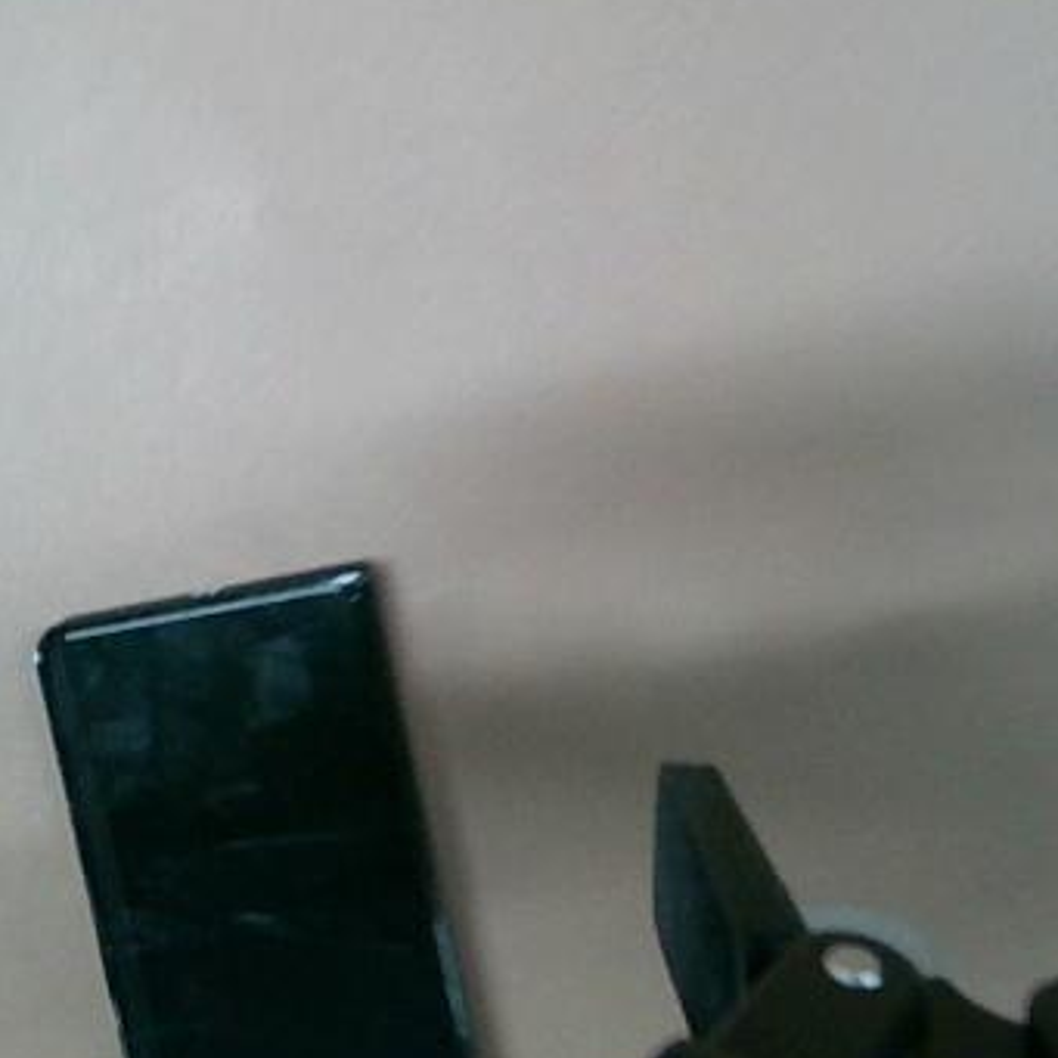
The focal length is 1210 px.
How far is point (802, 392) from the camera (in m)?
0.233
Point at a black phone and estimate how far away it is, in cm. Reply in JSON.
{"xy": [224, 724], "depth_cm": 24.3}
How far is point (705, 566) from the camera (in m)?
0.237
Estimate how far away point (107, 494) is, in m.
0.251
